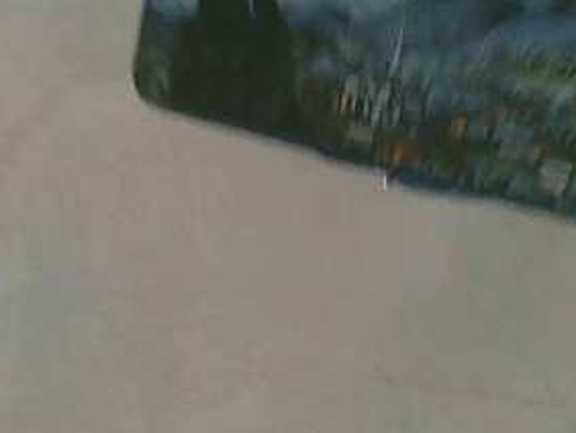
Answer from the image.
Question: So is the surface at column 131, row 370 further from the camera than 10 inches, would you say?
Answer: yes

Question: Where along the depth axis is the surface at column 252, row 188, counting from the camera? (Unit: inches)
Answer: 13 inches

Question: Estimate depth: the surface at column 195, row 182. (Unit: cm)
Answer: 35 centimeters

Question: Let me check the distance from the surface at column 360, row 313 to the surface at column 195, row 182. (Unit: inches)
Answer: 4 inches

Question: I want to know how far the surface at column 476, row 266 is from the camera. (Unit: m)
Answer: 0.27 meters

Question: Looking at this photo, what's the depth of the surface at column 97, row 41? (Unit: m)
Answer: 0.39 meters

